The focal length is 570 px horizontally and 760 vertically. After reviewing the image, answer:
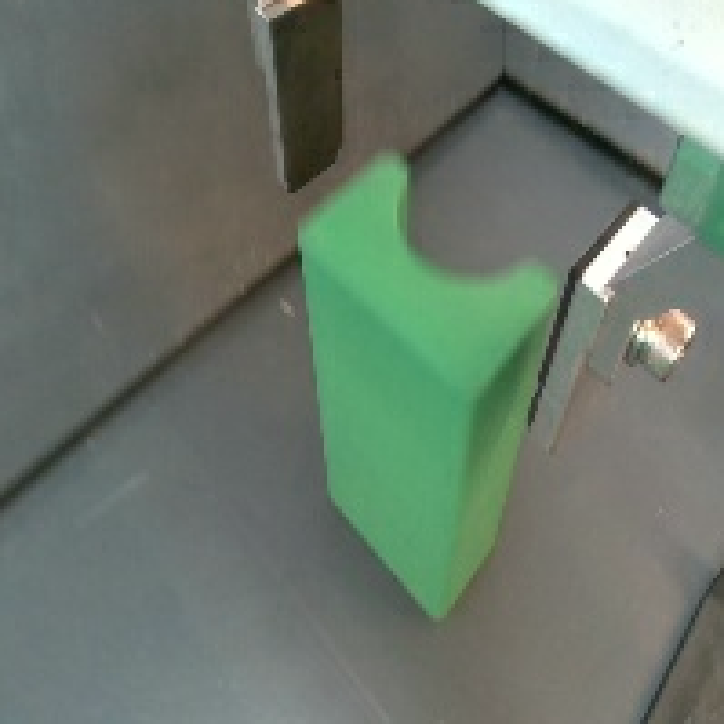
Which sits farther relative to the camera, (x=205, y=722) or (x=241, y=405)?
(x=241, y=405)

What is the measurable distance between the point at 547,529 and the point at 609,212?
15.0 centimetres

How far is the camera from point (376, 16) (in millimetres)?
303

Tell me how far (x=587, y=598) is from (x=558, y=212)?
16.0 cm

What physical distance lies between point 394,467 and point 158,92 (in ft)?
0.55

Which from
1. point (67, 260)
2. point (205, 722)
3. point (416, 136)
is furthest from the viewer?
point (416, 136)

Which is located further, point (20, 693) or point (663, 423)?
point (663, 423)

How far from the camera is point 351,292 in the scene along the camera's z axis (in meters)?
0.14

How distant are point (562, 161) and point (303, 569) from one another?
8.89 inches

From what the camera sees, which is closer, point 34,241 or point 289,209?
point 34,241

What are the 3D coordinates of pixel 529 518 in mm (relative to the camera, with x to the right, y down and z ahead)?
(65, 46, 218)

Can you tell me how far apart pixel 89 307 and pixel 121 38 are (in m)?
0.09

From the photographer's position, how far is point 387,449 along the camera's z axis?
0.17m

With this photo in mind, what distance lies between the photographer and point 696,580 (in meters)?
0.20

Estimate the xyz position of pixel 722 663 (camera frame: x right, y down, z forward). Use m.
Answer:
(0.121, 0.076, 0.183)

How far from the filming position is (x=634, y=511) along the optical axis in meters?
0.22

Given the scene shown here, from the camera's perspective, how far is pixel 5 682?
19.6cm

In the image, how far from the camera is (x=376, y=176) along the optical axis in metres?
0.16

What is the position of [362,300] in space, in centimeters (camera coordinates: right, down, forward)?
(0.0, -1.1, 13.9)

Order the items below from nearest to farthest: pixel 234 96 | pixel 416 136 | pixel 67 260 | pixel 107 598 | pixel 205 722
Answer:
pixel 205 722 < pixel 107 598 < pixel 67 260 < pixel 234 96 < pixel 416 136

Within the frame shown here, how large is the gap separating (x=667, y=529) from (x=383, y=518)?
11.3cm

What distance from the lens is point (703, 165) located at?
3.45 inches

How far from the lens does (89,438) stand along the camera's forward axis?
242mm
